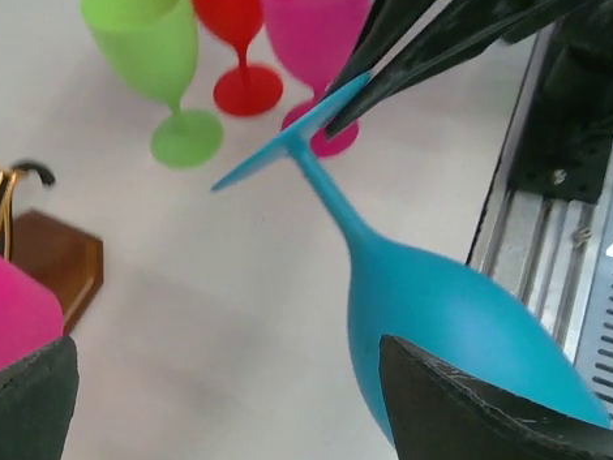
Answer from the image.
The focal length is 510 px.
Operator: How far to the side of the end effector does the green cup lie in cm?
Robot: 7.8 cm left
